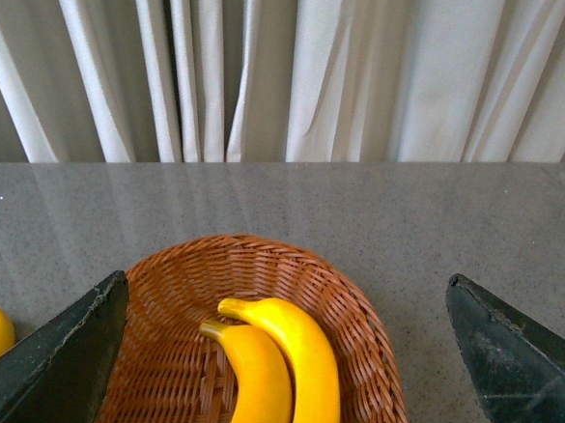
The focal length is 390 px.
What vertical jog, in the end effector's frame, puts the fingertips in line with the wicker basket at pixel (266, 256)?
You'd move 6.6 in down.
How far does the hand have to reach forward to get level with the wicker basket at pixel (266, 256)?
Around 8.7 in forward.
